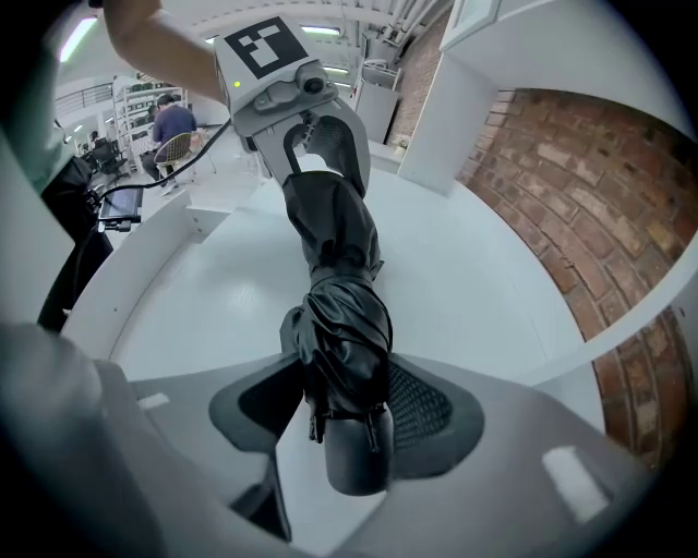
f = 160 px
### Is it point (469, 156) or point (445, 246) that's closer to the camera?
Point (445, 246)

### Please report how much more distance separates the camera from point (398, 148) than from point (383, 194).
Around 75.3 centimeters

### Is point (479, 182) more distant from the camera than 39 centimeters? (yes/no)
Yes

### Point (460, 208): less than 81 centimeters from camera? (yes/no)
Yes

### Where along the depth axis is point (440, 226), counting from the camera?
Around 44.3 centimeters

